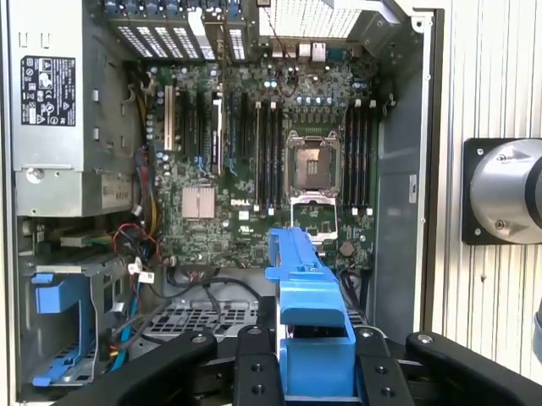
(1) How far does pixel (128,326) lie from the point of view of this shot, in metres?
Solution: I'd say 0.398 m.
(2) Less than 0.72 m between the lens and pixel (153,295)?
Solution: yes
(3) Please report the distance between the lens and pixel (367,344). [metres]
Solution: Maybe 0.106 m.
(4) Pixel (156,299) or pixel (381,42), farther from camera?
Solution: I think pixel (156,299).
